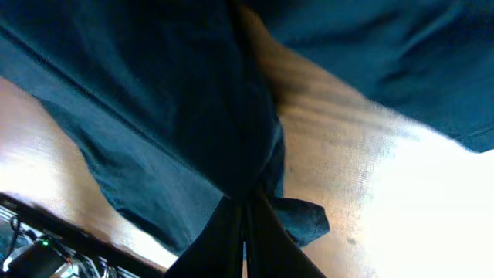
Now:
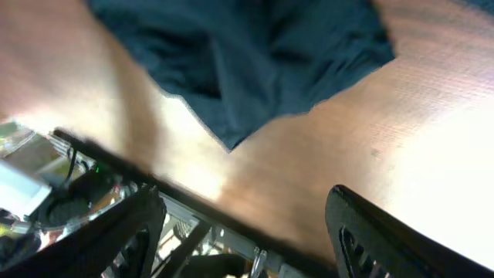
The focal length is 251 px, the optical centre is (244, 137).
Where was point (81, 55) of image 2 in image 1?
[18, 123]
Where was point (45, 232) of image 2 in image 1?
out of view
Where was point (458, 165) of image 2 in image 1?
[443, 253]
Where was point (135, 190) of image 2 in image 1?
[91, 267]
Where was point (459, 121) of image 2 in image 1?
[438, 211]
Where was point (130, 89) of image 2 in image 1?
[77, 159]
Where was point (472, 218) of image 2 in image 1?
out of view
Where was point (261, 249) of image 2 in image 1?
out of view
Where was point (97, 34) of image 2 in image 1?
[34, 103]
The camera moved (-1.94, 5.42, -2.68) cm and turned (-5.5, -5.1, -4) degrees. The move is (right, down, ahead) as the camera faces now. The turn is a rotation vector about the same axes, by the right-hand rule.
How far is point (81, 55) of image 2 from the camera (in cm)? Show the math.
Same point in image 1: (18, 123)
Lens distortion: small
With the camera's turn undone = (18, 123) rotated by (5.5, 5.1, 4) degrees = (55, 86)
Shift in y = 86 - 55 = 31 px
Pixels from centre = 86 - 137 = -51 px
Depth = (focal length * move down - pixels from centre * move ahead) / shift = (251 * 5.42 - (-51) * (-2.68)) / 31 = (1360.42 - 136.68) / 31 = 1223.74 / 31 = 39.5 cm
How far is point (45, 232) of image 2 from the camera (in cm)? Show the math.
Same point in image 1: out of view, so can't triangulate
Depth by eye ~ 43.6 cm
